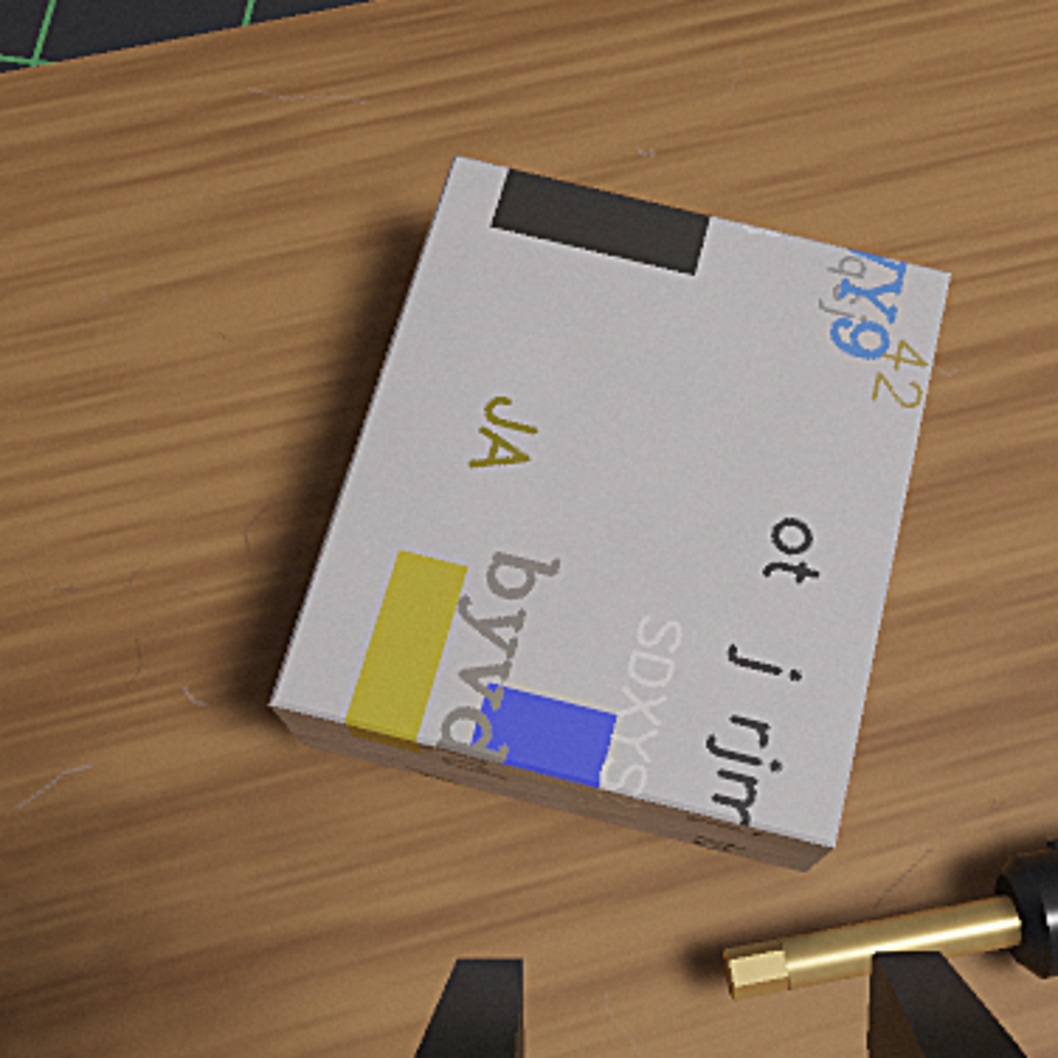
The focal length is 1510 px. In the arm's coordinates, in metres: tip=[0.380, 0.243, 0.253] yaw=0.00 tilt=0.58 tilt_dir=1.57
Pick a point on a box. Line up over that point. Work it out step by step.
Box: pixel (623, 516)
Spot straight below the gripper: (628, 1038)
Error right in the image ~ -0.001 m
Error up in the image ~ 0.086 m
Image right, in the arm's axes = (cos(yaw), sin(yaw)) = (cos(0.00), sin(0.00)) = (1.000, 0.000)
Image up, in the arm's axes = (-sin(yaw), cos(yaw)) = (0.000, 1.000)
Move = error right * image right + error up * image up = -0.001 * (1.000, 0.000) + 0.086 * (0.000, 1.000) = (-0.001, 0.086) m
Target = tip + move = (0.380, 0.243) + (-0.001, 0.086) = (0.379, 0.329) m
Length of the move = sqrt((-0.001)**2 + 0.086**2) = 0.086 m
Lined up to begin with (within 0.02 m)? 0.086 >= 0.02, so no
